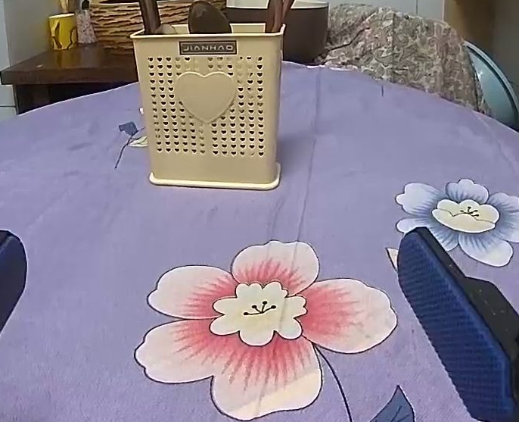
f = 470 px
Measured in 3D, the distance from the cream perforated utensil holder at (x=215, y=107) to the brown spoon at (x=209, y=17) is 8.3 cm.
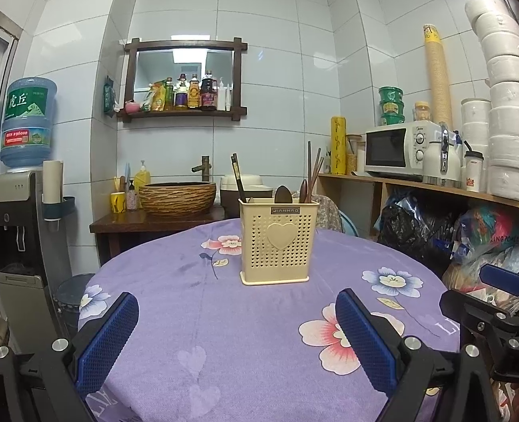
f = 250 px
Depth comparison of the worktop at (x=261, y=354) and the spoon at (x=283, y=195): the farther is the spoon.
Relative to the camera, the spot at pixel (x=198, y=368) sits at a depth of 22.7 cm.
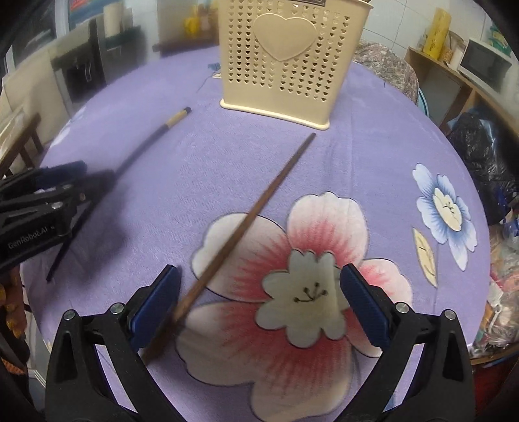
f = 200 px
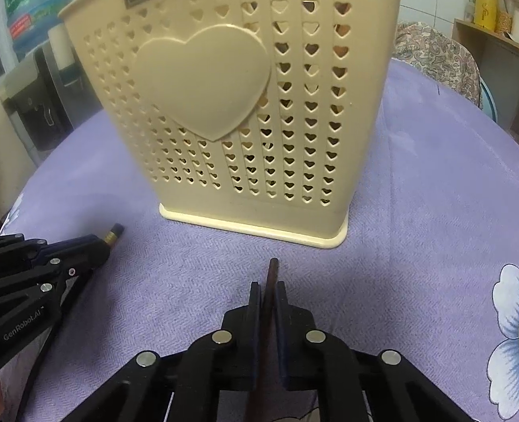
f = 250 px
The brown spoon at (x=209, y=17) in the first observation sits 38.7 cm from the camera.
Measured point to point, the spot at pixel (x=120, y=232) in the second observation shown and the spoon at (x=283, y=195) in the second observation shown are 83.6 cm apart.
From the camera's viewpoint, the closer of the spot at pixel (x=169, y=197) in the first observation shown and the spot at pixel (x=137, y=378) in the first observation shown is the spot at pixel (x=137, y=378) in the first observation shown.
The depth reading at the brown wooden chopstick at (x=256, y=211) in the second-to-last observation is 14.1 cm.
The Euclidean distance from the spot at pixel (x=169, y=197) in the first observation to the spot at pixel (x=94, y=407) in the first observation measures 24.9 cm.
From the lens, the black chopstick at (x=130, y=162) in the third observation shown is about 15.8 cm away.
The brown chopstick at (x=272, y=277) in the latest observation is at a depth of 13.1 cm.
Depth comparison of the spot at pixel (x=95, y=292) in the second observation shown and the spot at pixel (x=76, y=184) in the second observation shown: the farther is the spot at pixel (x=76, y=184) in the second observation shown.
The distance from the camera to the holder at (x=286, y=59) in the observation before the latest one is 14.7 cm.
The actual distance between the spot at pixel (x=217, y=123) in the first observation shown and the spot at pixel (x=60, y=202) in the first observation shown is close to 17.5 cm.
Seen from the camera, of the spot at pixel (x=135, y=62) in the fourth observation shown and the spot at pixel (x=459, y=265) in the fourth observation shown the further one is the spot at pixel (x=459, y=265) in the fourth observation shown.
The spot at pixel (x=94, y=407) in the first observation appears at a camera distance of 23.2 cm.
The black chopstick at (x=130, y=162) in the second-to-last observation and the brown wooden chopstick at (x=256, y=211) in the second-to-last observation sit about 13.1 cm from each other.
